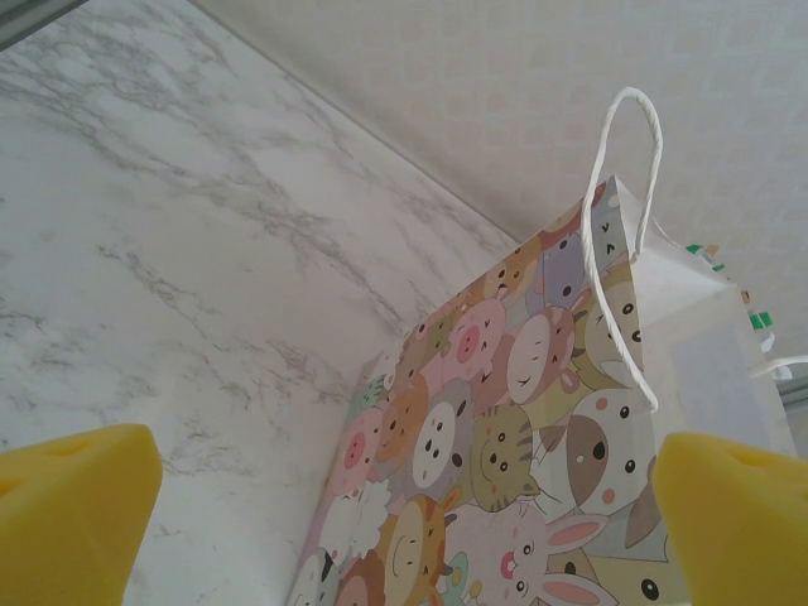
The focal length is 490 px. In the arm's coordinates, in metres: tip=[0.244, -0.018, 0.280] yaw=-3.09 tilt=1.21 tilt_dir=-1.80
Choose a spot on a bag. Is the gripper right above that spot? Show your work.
Bag: pixel (404, 530)
Going straight down, the gripper lands at: (128, 573)
Error right in the image ≈ 0.107 m
Error up in the image ≈ 0.020 m
Image right, in the arm's axes = (cos(yaw), sin(yaw)) = (cos(-3.09), sin(-3.09)) = (-0.999, -0.052)
Image up, in the arm's axes = (-sin(yaw), cos(yaw)) = (0.052, -0.999)
Move = error right × image right + error up × image up = 0.107 × (-0.999, -0.052) + 0.020 × (0.052, -0.999) = (-0.106, -0.026) m
Target = tip + move = (0.244, -0.018) + (-0.106, -0.026) = (0.138, -0.044) m
Distance to move = √((-0.106)² + (-0.026)²) = 0.109 m
Lined up (within 0.02 m)? 0.109 ≥ 0.02, so no
